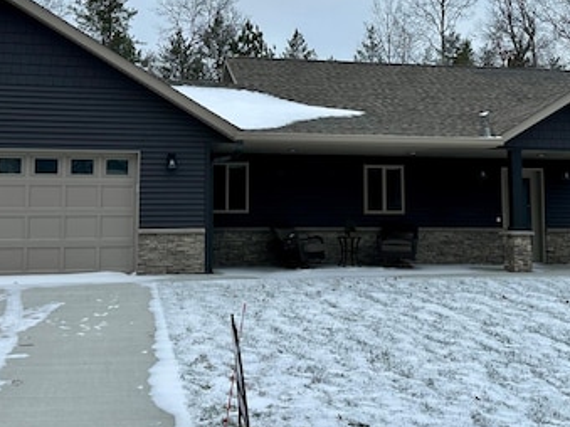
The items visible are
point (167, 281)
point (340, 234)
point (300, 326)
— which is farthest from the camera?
point (340, 234)

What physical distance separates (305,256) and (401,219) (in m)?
2.59

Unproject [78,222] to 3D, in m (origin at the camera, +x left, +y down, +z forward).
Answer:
(3.72, 0.16, 12.87)

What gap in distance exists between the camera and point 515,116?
47.8 ft

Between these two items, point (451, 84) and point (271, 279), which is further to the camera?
point (451, 84)

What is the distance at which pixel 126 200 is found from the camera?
13112 mm

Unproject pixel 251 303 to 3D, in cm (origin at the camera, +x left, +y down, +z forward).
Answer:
(46, 122, 993)

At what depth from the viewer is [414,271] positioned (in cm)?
1429

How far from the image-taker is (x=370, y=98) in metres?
16.5

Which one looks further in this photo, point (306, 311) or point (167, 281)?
point (167, 281)

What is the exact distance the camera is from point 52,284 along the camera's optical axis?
11.7 meters

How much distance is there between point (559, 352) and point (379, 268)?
7.48 m

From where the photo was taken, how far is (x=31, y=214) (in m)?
12.7

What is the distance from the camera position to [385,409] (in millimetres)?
5762

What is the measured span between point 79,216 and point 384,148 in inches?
250

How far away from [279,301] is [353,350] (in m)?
2.75

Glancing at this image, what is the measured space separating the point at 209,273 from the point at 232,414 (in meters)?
7.92

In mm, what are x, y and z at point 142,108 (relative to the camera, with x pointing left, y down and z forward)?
(2625, -1932, 12969)

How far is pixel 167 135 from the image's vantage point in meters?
13.1

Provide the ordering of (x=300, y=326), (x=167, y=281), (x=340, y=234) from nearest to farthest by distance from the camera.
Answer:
(x=300, y=326)
(x=167, y=281)
(x=340, y=234)

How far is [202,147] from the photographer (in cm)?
1325

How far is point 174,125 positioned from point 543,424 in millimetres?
9146

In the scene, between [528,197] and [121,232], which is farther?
[528,197]
